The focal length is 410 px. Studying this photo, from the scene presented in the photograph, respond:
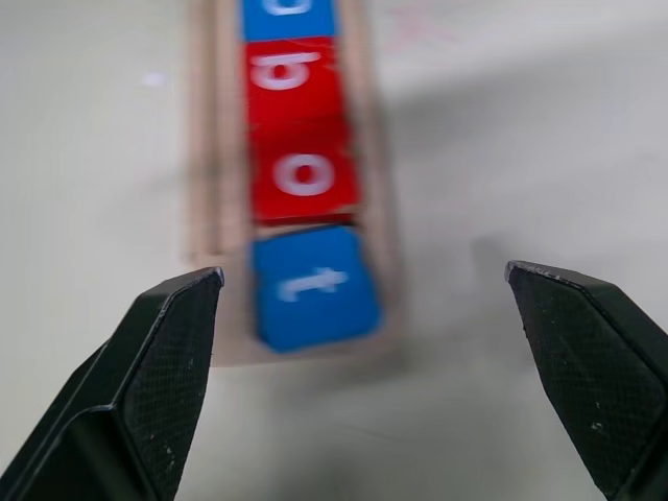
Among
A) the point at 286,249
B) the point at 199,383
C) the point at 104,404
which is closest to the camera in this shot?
the point at 104,404

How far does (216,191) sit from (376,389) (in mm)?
85

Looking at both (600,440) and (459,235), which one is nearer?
(600,440)

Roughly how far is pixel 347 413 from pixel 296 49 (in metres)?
0.121

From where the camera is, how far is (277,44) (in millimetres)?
141

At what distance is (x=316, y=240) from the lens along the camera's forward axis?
12.2cm

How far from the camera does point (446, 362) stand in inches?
5.10

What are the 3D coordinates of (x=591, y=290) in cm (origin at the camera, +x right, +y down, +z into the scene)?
(4.7, 0.7, 7.4)

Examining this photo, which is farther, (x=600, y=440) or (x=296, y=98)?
(x=296, y=98)

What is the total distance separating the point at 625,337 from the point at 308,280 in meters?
0.075

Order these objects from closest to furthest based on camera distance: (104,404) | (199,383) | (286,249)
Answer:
(104,404), (199,383), (286,249)

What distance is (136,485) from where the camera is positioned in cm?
6.1

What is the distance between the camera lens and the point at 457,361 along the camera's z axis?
0.424ft

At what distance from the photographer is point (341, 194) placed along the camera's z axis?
130mm

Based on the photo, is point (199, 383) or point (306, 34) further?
point (306, 34)

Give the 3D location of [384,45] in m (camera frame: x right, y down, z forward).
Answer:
(0.021, -0.080, 0.159)

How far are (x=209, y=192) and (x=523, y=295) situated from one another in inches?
4.08

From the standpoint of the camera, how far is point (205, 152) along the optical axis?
0.481 feet

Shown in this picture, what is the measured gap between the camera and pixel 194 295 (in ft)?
0.278

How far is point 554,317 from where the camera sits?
0.271ft

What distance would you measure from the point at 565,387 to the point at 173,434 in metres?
0.073

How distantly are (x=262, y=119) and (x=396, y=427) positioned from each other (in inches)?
4.22

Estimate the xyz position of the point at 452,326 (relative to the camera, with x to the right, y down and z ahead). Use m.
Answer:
(0.040, 0.025, 0.133)
